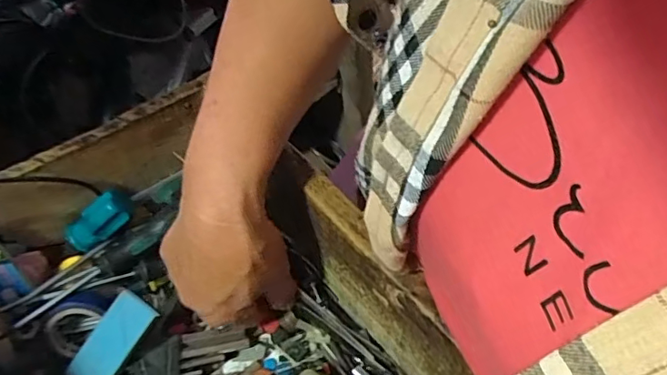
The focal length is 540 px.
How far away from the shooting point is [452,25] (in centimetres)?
21.2

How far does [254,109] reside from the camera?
0.315 metres

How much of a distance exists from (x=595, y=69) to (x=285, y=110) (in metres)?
0.193

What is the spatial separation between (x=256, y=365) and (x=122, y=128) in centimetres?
20.3

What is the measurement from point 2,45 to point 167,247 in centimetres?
52.6

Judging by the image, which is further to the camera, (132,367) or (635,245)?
(132,367)

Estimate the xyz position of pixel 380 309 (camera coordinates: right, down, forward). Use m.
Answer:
(0.032, 0.082, 0.368)

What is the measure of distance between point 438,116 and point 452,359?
0.556 feet

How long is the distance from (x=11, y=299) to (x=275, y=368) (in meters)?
0.196

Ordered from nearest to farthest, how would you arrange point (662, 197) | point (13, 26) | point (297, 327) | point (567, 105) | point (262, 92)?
point (662, 197) → point (567, 105) → point (262, 92) → point (297, 327) → point (13, 26)

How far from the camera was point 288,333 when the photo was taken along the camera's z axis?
1.366 feet

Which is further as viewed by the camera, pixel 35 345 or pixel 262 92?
pixel 35 345

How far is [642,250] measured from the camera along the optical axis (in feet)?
0.551

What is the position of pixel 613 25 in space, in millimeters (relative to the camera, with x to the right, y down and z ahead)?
(85, -49, 164)

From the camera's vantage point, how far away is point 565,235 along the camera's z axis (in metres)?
0.190

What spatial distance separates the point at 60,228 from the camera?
0.422 metres

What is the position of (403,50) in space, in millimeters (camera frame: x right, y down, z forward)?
(31, -61, 243)

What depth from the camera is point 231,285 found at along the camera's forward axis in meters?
0.339

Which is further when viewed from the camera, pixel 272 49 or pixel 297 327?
pixel 297 327

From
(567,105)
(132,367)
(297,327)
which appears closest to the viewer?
(567,105)

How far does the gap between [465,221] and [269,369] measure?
241 mm

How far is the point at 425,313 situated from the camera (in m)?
0.320

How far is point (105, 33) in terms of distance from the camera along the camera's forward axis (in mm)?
730
